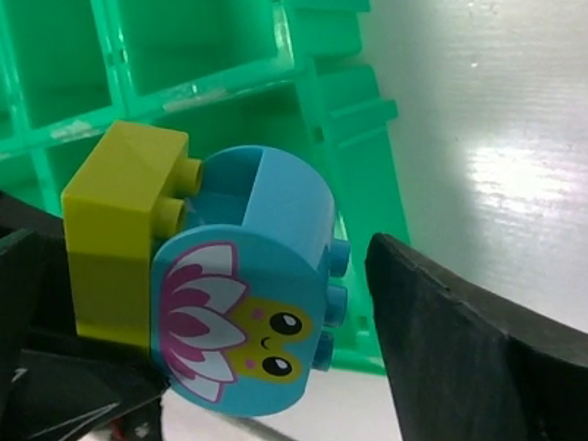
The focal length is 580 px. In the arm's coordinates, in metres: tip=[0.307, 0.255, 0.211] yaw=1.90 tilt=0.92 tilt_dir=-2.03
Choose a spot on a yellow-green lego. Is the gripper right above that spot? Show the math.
Yellow-green lego: pixel (120, 201)
Where the gripper would land: (202, 244)
Gap right in the image ≈ 0.007 m (measured parallel to the ground, though from here the point appears left of the landing spot)
Gap up in the image ≈ 0.020 m
Image right, in the arm's axes = (cos(yaw), sin(yaw)) = (cos(1.90), sin(1.90)) = (-0.323, 0.946)
Image up, in the arm's axes = (-sin(yaw), cos(yaw)) = (-0.946, -0.323)
Move = gap right * image right + gap up * image up = 0.007 * (-0.323, 0.946) + 0.020 * (-0.946, -0.323) = (-0.021, 0.000) m
Goal = tip + move = (0.307, 0.255) + (-0.021, 0.000) = (0.286, 0.255) m
Length of the move = sqrt((-0.021)^2 + 0.000^2) = 0.021 m
Lined up (within 0.02 m)? 0.021 >= 0.02, so no
